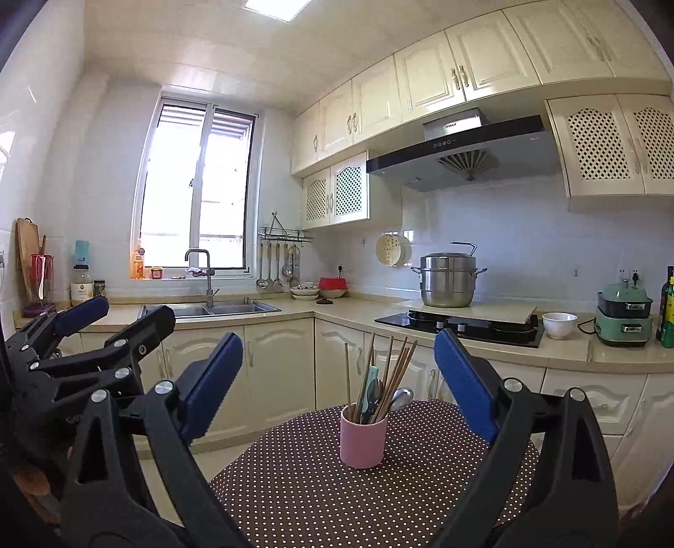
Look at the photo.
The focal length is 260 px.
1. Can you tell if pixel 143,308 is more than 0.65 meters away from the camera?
Yes.
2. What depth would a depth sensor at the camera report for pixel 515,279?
1.09 meters.
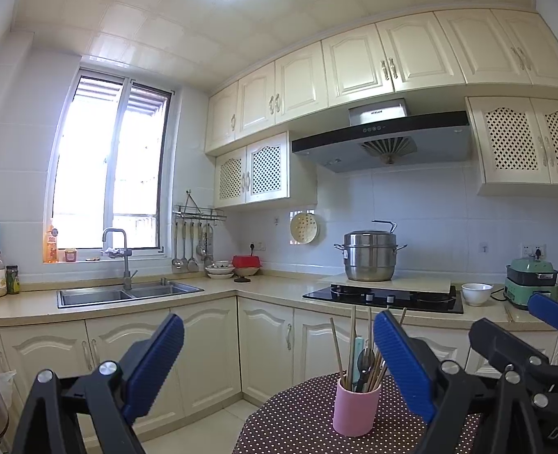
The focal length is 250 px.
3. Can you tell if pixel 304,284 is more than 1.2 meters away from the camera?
Yes.
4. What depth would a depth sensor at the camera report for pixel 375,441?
0.30 meters.
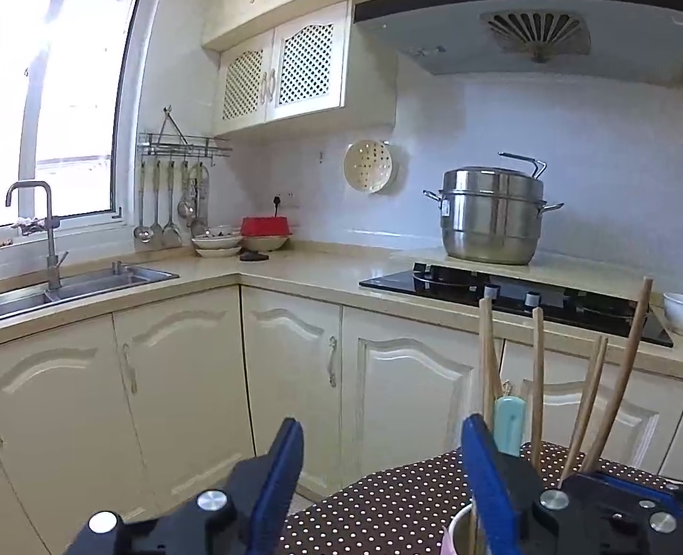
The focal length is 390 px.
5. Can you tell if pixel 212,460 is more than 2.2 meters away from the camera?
No.
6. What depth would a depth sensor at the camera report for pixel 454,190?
0.91 meters.
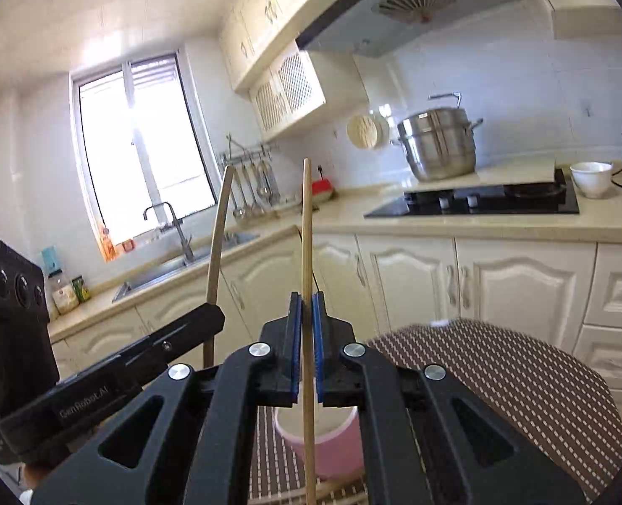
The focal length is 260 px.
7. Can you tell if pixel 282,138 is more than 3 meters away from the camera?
No.
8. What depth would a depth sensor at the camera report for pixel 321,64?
1.03 meters.
